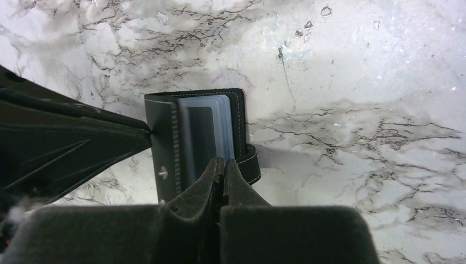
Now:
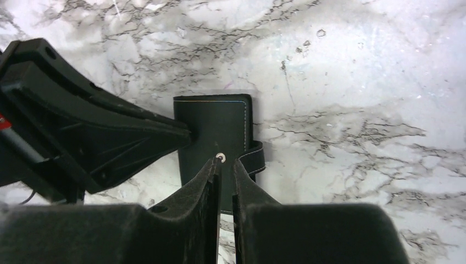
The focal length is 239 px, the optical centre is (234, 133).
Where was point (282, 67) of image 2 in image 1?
[279, 56]
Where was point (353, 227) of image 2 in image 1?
on the gripper
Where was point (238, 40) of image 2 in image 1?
[226, 25]
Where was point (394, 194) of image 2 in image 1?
[417, 210]
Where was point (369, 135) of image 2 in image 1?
[386, 137]
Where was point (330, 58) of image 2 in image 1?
[338, 42]
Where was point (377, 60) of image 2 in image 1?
[398, 43]
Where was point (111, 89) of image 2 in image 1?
[90, 86]
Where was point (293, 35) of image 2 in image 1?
[291, 15]
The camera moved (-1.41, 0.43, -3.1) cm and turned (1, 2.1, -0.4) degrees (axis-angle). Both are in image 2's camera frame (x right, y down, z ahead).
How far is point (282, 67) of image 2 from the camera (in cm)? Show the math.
In image 1: (279, 56)
Lens distortion: small
Corrected for the turn = (279, 56) rotated by (-1, -2.1, 0.4) degrees = (270, 61)
Parallax in x = 270 - 282 = -12 px
Pixels from centre = 270 - 234 = 36 px
Depth = (focal length × move right - pixels from centre × move ahead) / parallax = (239 × (-1.41) - 36 × (-3.1)) / (-12) = (-336.99 - (-111.6)) / (-12) = -225.39 / (-12) = 18.8 cm
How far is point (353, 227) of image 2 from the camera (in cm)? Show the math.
In image 1: it moves with the camera, so can't triangulate
Estimated depth ≈ 3.2 cm
